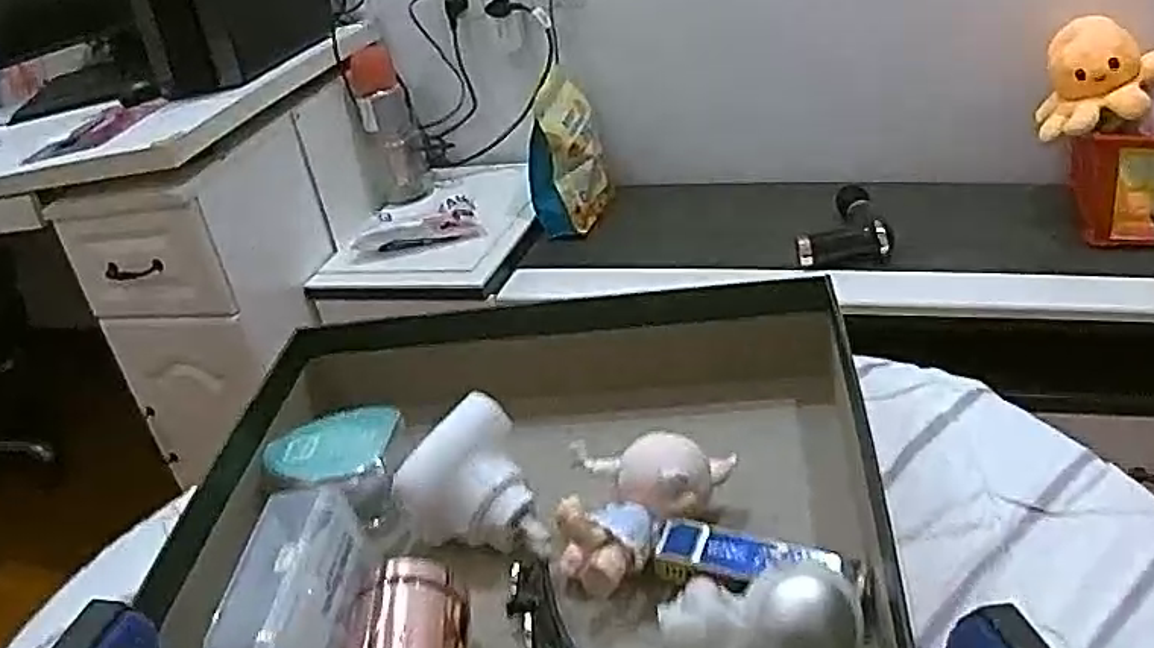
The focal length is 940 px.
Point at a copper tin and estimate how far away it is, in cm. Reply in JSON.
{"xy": [410, 622], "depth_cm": 31.5}
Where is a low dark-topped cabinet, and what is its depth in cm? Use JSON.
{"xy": [943, 266], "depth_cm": 111.8}
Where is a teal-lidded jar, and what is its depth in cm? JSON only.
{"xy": [327, 446], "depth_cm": 42.6}
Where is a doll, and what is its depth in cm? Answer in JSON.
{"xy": [640, 498], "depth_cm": 36.8}
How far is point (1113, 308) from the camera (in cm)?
96.5
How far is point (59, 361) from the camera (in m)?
2.266
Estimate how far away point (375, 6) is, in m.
1.494
